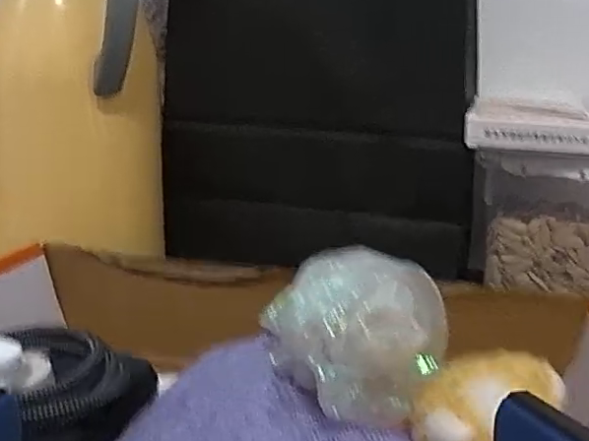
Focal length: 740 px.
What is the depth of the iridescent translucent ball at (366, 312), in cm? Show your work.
Real span ≈ 5.8 cm
Opposite edges: (316, 400), (397, 259)
Span in pixels = √((397 - 316)² + (400 - 259)²) = 163 px
Depth = focal length · real span / span in pixels = 740 · 5.8 / 163 = 26.3 cm
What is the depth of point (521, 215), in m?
0.511
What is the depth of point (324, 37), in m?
0.554
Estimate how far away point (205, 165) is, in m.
0.608
